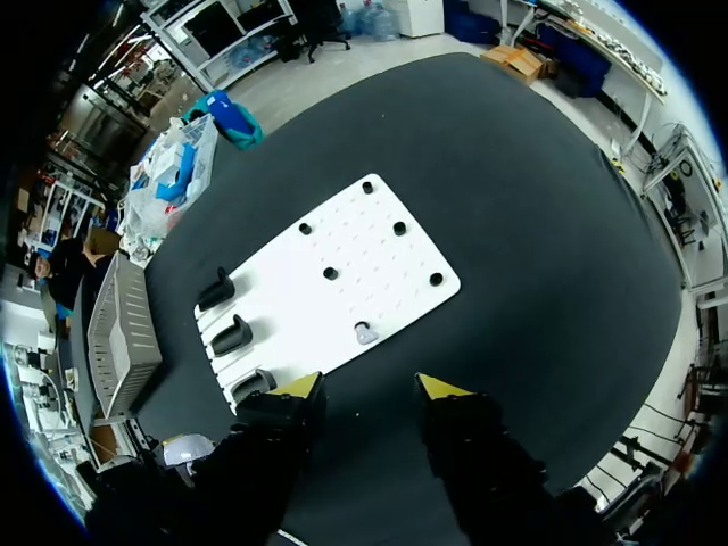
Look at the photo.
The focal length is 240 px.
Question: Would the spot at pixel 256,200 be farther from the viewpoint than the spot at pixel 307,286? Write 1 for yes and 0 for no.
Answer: 1

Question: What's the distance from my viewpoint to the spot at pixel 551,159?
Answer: ~8.8 in

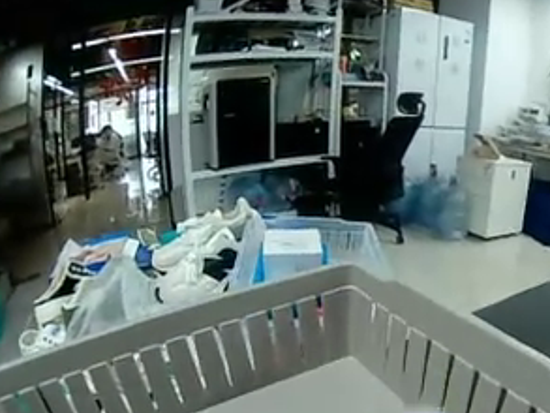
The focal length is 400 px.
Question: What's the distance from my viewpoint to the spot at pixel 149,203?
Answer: ~167.9 in

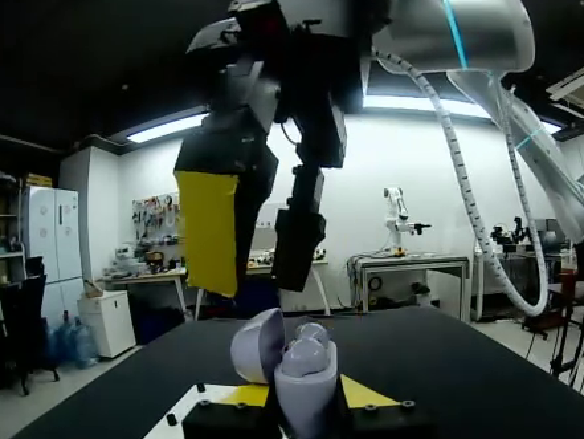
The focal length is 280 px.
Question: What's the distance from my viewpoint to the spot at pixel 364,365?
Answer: ~14.5 in

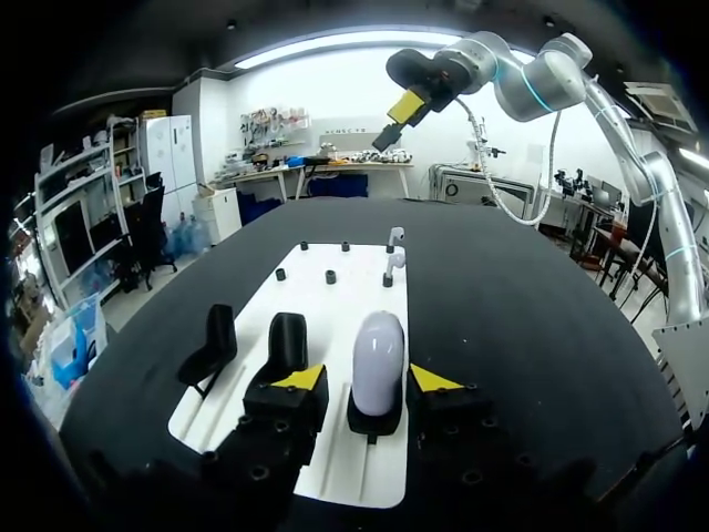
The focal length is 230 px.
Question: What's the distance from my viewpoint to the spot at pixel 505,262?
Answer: ~12.5 in

